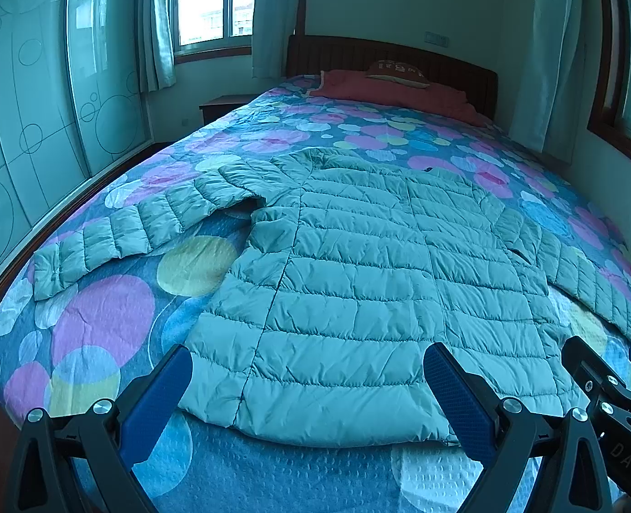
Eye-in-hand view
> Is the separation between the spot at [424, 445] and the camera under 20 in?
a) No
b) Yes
b) Yes
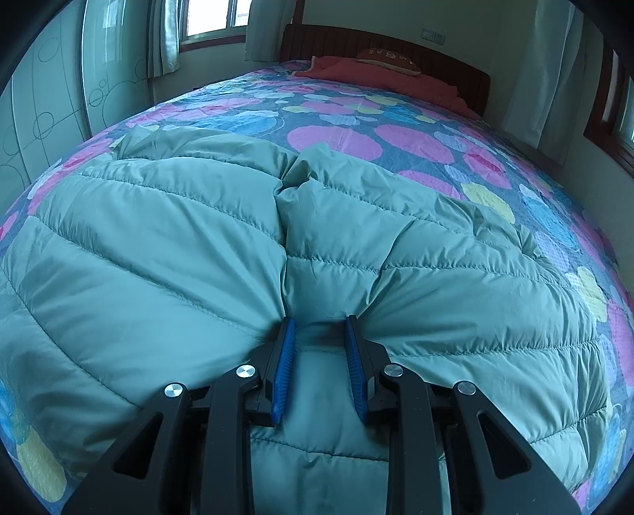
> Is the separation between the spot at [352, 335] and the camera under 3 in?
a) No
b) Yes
a) No
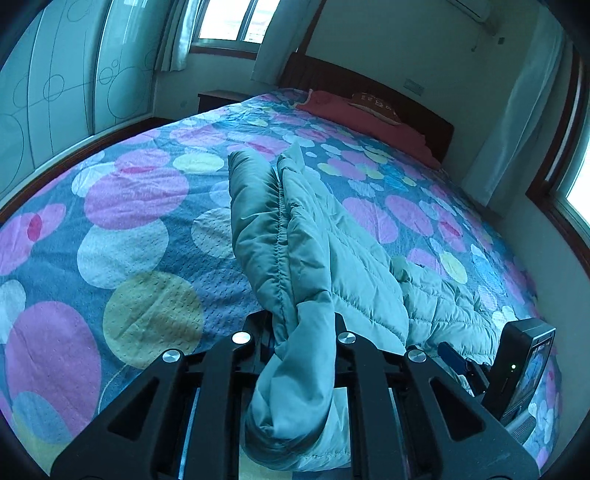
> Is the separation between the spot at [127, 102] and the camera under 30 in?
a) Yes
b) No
b) No
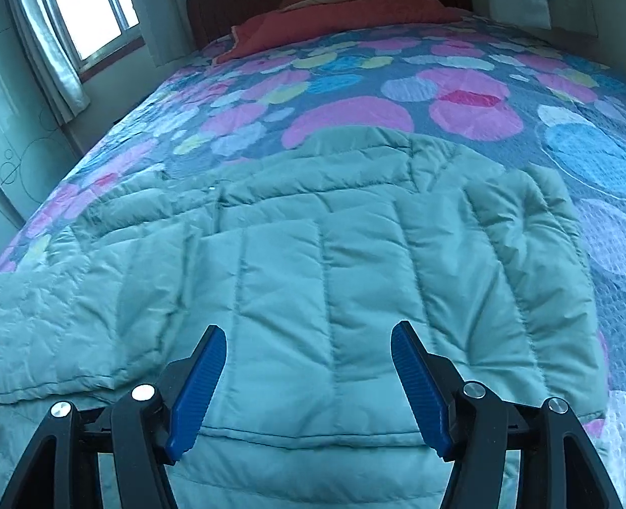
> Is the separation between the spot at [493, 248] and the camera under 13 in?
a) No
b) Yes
b) Yes
